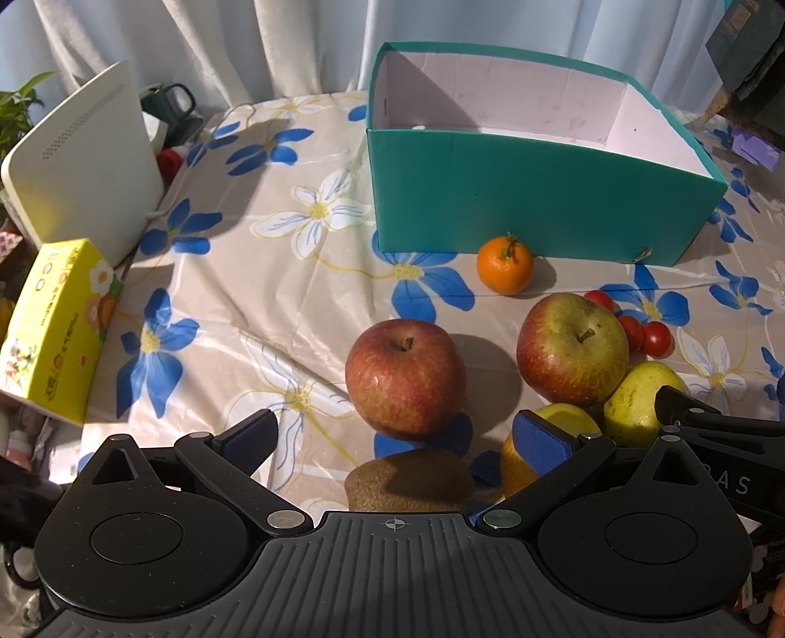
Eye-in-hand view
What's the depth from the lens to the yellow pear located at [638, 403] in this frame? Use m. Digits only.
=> 0.166
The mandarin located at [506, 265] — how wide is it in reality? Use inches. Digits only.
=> 1.6
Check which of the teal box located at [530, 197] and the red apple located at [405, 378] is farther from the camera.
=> teal box
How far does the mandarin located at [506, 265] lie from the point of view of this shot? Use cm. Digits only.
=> 23.3
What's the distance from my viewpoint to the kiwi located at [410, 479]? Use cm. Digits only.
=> 16.5
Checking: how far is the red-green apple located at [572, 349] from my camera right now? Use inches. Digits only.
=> 6.9
